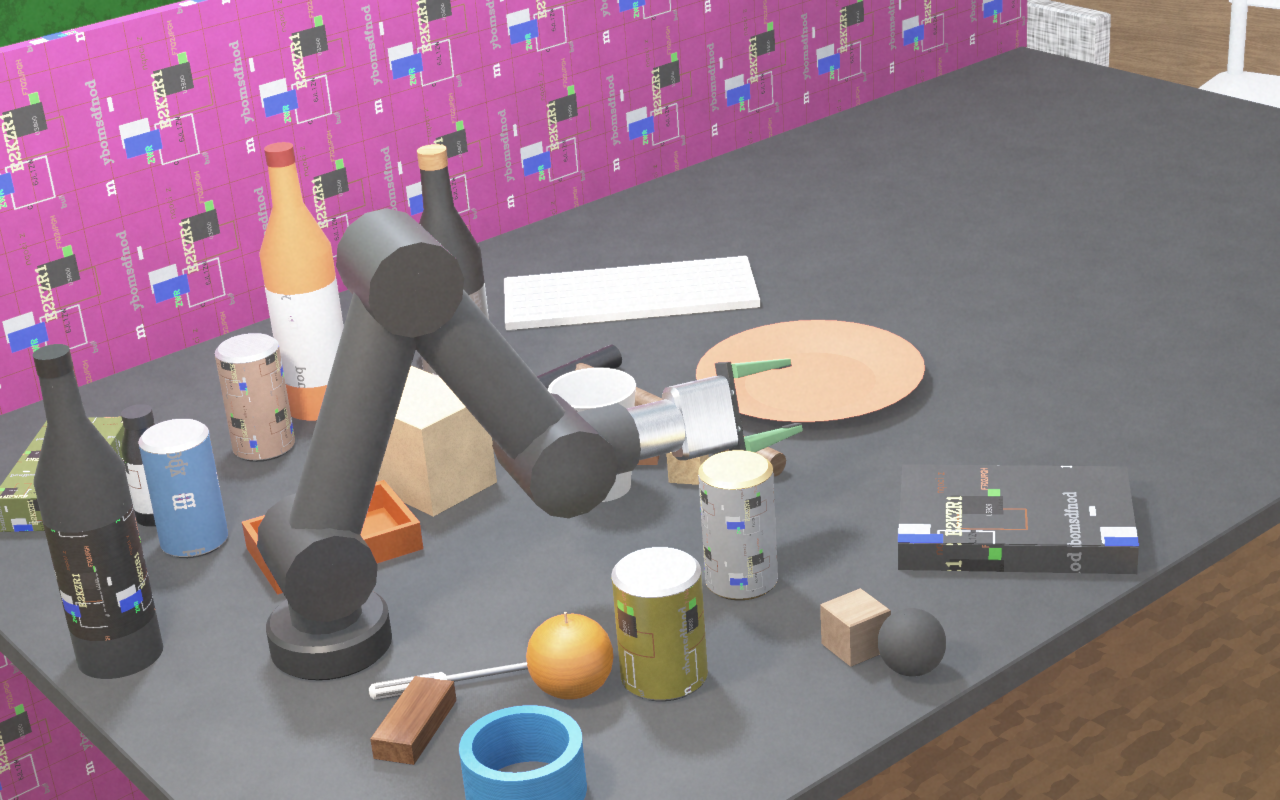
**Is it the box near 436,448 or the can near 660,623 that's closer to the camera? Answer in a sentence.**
The box near 436,448 and the can near 660,623 differ in depth, and the closer of them is the can.

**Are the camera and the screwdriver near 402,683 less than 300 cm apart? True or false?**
true

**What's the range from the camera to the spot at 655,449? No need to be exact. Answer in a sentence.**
The distance between the camera and the spot at 655,449 comes out to 175 cm.

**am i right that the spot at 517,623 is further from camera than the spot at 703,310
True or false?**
false

